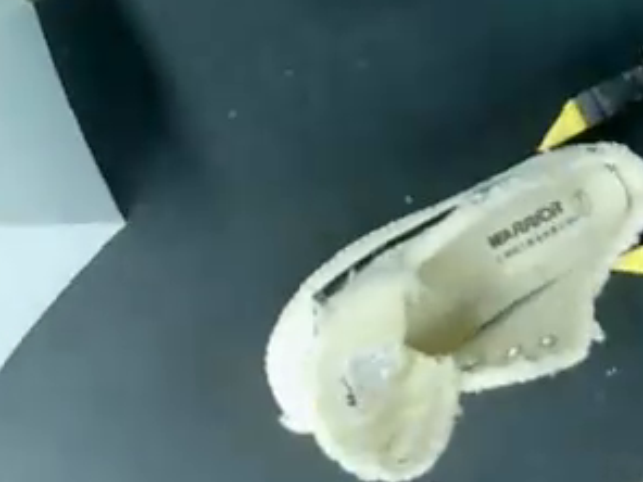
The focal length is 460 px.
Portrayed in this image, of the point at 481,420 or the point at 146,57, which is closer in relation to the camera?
the point at 481,420

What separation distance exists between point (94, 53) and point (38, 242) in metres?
0.183

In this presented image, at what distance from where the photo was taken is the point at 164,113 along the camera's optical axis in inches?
12.79

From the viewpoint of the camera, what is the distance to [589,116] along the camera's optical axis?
232mm

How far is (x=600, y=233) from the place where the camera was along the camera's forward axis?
9.43 inches

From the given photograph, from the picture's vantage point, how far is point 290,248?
0.307 m

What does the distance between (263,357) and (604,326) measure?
0.783 ft

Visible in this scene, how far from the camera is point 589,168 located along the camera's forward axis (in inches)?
9.46

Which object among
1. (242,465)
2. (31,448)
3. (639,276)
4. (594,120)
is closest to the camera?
(594,120)

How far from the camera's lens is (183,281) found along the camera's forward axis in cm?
32.1

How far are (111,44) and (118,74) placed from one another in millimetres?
34

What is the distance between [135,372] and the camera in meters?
0.330

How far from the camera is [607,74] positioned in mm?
266

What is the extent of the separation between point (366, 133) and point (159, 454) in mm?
291

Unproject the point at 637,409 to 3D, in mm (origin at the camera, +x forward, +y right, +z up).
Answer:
(261, 231, -115)

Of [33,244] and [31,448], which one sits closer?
[33,244]

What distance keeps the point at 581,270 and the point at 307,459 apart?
0.227 meters

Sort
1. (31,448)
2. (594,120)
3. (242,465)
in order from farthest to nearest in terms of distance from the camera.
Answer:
(31,448)
(242,465)
(594,120)

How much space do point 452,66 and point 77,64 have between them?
0.307 metres

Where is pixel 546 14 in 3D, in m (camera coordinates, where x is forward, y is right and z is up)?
(0.273, 0.151, 0.172)

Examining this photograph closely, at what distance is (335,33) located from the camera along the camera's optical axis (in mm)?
302

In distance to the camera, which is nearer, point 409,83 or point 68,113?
point 409,83

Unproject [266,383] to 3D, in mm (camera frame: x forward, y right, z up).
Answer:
(310, -40, -98)
